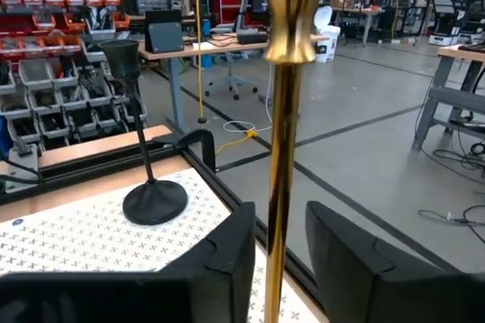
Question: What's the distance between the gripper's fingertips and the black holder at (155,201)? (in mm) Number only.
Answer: 222

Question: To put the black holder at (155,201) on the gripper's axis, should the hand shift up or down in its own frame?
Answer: down

